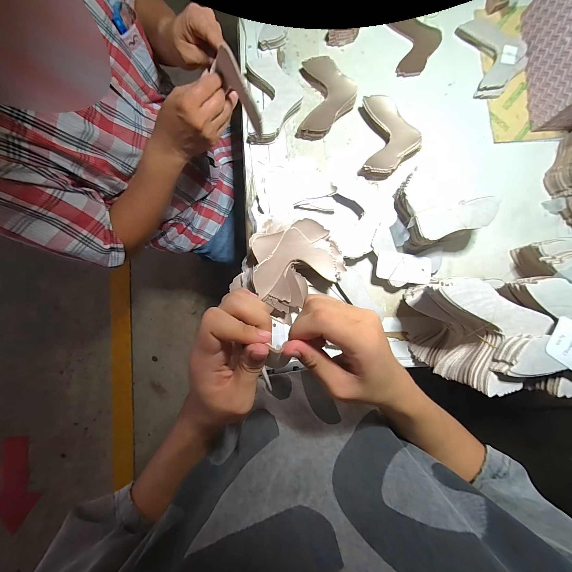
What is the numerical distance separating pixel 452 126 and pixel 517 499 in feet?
2.04

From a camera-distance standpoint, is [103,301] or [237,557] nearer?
[237,557]

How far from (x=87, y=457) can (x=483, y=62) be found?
220.6 centimetres

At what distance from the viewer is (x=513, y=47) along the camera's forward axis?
1.700ft

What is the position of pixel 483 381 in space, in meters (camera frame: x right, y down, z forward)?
(0.250, 0.120, 0.326)

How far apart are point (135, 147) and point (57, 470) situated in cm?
178.8

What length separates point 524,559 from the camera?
0.588 feet

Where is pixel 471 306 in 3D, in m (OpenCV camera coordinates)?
(0.241, 0.027, 0.337)

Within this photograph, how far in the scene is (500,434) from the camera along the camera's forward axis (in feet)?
4.73

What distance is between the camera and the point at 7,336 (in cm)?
141.4

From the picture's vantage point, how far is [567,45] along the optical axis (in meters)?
0.45

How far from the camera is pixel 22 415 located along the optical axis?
4.541ft

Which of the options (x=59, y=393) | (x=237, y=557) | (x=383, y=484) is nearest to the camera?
(x=237, y=557)

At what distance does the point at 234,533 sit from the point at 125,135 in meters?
0.58

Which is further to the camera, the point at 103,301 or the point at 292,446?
the point at 103,301

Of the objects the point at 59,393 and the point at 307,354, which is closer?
the point at 307,354

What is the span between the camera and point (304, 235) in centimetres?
44.8

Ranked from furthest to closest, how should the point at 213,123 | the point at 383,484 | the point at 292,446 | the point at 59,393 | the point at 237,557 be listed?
the point at 59,393 > the point at 213,123 > the point at 292,446 > the point at 383,484 > the point at 237,557

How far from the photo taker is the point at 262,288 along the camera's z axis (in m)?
0.44

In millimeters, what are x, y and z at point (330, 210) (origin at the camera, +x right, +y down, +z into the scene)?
(89, -151, 519)

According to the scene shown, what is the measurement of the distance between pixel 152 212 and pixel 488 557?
588 millimetres

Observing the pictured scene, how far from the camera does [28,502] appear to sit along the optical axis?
4.597 feet

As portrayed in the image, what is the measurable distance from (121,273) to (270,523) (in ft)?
5.05
